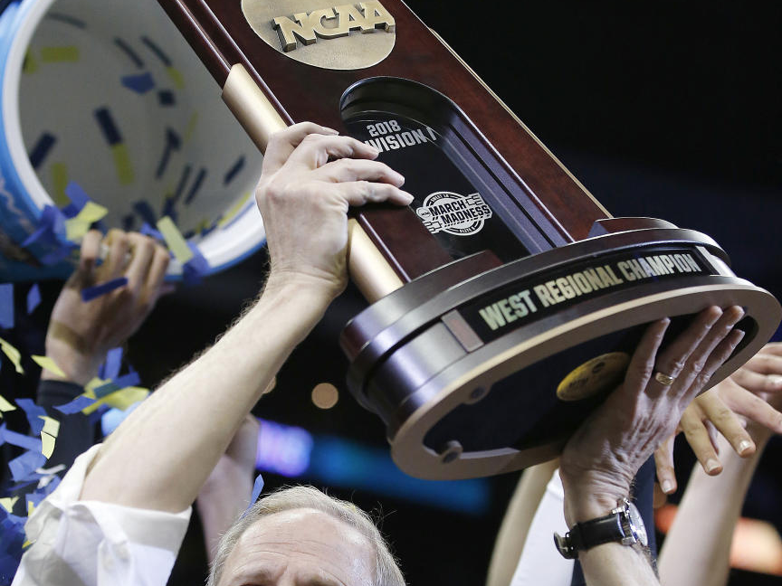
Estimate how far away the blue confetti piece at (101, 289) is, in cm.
393.1
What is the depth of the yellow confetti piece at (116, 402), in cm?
382.0
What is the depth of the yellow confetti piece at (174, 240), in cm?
392.9
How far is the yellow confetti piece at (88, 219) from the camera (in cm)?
382.5
